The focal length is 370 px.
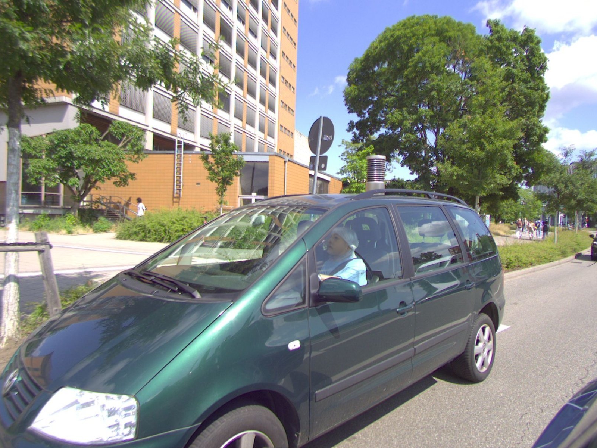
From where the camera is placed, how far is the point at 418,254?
376cm

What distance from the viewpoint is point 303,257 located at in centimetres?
383

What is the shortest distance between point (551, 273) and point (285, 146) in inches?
1943

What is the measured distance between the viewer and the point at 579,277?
1094 cm

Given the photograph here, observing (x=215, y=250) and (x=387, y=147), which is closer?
(x=215, y=250)

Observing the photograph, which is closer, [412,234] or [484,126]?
[412,234]

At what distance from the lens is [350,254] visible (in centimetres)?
445

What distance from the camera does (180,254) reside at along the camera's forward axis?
3.16m

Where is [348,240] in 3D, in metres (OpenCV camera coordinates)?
(0.39, 0.12, 2.95)

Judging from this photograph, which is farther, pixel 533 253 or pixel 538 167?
pixel 538 167

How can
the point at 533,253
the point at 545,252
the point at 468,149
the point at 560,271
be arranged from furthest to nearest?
1. the point at 545,252
2. the point at 533,253
3. the point at 560,271
4. the point at 468,149

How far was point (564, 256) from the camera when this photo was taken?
52.5 feet

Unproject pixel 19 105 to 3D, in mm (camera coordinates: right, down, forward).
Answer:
(-2982, -1219, 3793)

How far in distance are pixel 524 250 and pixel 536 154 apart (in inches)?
854

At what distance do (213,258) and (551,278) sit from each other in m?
10.8

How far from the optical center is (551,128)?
2891 centimetres

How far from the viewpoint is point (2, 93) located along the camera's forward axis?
3.75 m

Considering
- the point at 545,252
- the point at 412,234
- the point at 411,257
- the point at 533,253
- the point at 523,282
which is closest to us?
the point at 412,234

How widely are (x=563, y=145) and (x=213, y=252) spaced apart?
22504 millimetres

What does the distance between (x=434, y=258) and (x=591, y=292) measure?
7.12m

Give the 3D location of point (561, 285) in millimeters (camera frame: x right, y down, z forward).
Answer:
(6426, 1452, 9426)

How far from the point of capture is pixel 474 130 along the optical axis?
38.7ft

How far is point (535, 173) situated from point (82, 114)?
35817mm
